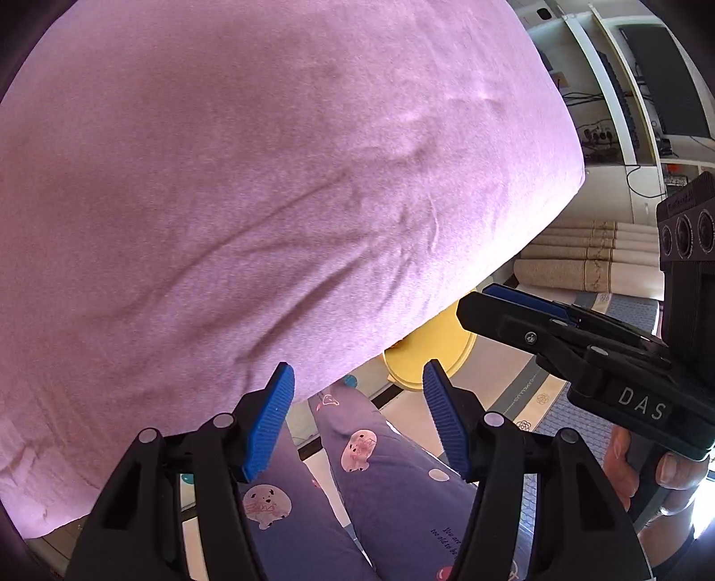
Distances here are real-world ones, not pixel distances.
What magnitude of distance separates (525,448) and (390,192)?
0.597ft

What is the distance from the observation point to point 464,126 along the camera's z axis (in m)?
0.21

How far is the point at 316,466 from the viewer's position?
0.68 m

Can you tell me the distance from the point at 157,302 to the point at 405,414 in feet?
2.46

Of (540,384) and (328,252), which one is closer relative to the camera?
(328,252)

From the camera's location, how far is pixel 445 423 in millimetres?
88

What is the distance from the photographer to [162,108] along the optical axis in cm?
11.6

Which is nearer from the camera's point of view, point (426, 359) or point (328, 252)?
point (328, 252)

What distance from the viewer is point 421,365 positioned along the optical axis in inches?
26.38

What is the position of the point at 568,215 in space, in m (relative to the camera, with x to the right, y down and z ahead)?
(0.895, -0.352, 0.874)

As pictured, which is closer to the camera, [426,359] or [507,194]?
[507,194]

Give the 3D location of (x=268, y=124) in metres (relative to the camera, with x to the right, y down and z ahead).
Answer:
(-0.060, -0.117, 0.151)

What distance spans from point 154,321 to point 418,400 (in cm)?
77.3

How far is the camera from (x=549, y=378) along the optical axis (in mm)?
560

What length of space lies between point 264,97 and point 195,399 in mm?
211

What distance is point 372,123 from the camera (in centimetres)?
18.0

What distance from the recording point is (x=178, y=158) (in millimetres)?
130
